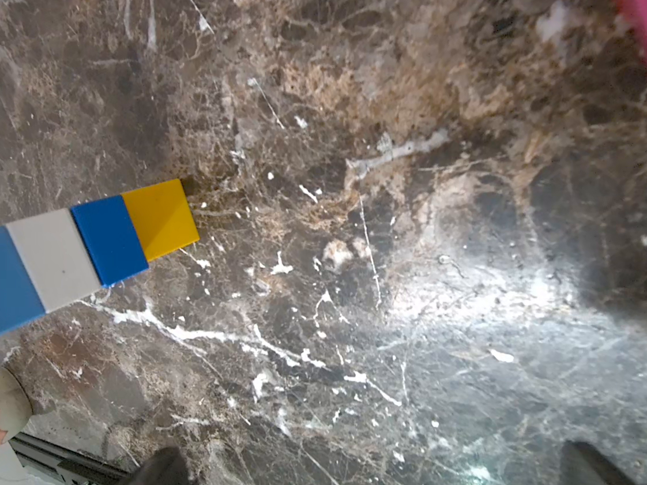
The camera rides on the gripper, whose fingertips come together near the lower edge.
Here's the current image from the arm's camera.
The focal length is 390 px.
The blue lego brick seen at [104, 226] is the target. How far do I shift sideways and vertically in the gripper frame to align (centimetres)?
11.0 centimetres to the left; 2.4 centimetres up
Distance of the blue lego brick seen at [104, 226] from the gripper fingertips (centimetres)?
13.8 centimetres
